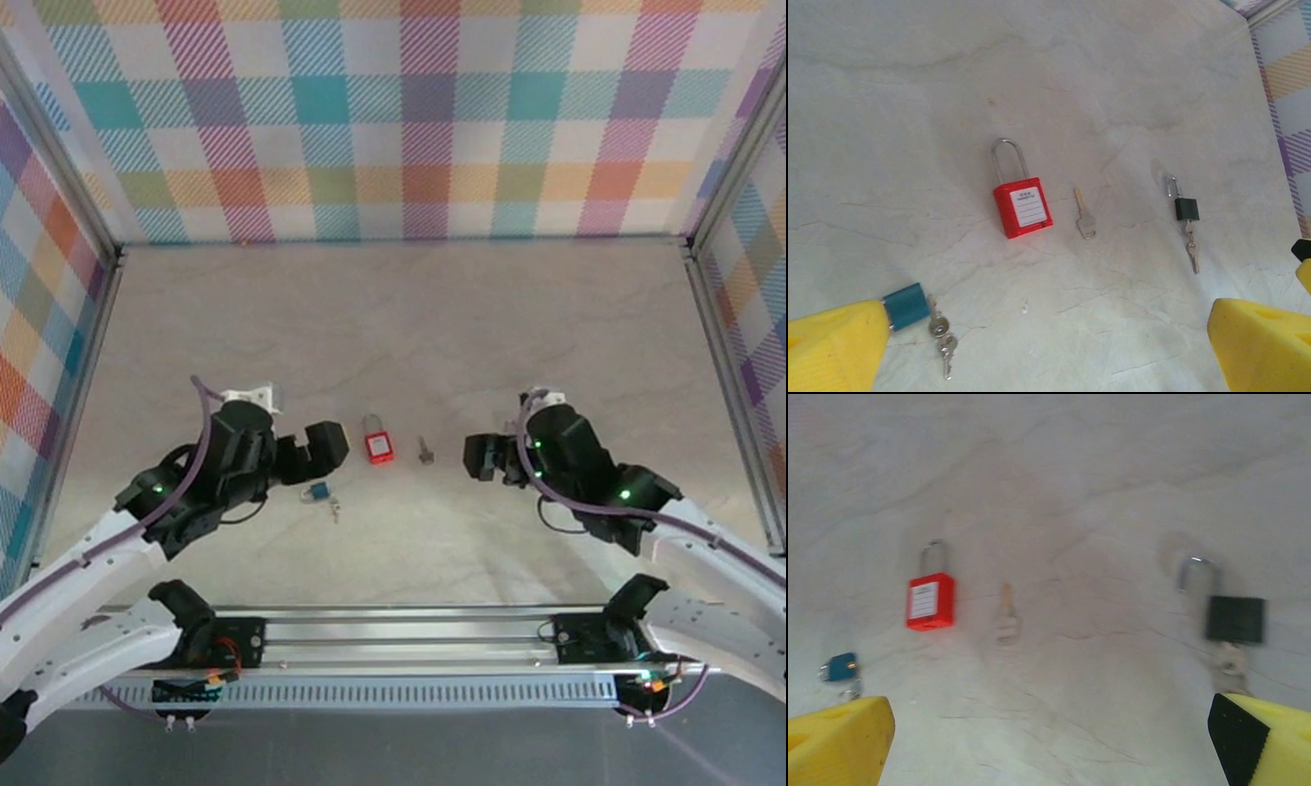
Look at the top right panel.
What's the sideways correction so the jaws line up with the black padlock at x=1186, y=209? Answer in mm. right by 178 mm
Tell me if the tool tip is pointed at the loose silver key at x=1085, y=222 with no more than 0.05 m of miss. nope
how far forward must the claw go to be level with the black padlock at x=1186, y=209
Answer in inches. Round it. ~11 in
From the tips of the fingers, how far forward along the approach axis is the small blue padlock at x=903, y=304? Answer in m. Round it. ~0.09 m
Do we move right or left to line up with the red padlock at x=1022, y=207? left
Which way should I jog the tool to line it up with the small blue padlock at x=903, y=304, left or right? left
